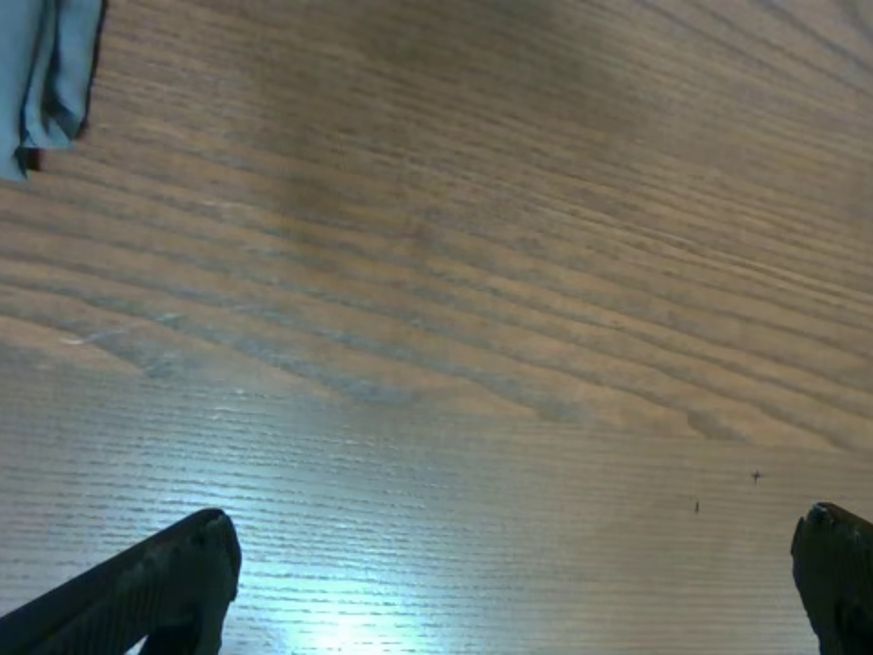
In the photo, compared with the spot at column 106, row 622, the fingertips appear higher.
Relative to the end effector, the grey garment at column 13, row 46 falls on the left.
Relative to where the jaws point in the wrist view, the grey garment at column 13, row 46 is 0.071m up.
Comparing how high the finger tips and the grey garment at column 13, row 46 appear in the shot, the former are lower.
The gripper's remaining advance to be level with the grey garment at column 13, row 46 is 0.145m.
